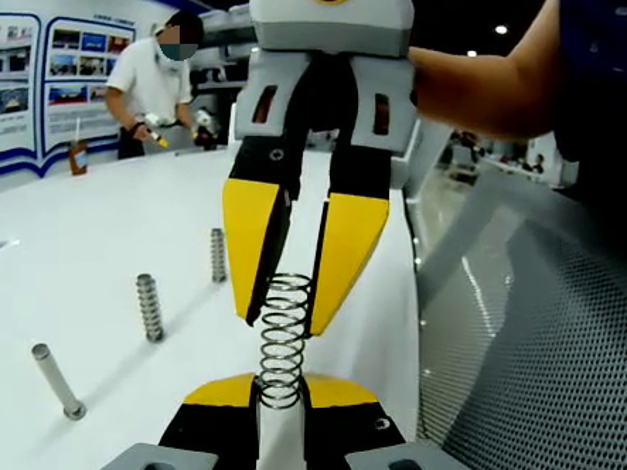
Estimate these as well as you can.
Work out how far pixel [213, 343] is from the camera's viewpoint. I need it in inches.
~8.6 inches.
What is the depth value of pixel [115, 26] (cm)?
~169.2 centimeters.
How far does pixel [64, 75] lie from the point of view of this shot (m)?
~1.424 meters.
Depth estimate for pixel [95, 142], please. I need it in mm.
~1935 millimeters.
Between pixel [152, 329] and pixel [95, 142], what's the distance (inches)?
~100.8 inches.
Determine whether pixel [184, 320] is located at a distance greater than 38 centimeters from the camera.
No.
